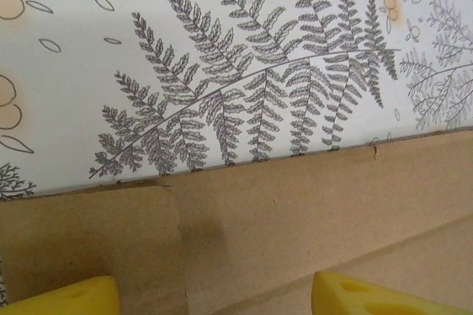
The fern-printed cloth seen at (186,50) is the target. How far do I shift sideways and vertically to align, in millimeters? Just the number. Count right and down as positive.
(-9, -59)

Tell me whether the jaws would still fall short of the fern-printed cloth seen at (186,50) once pushed 30 millimetres along their axis. Yes or no?
Yes

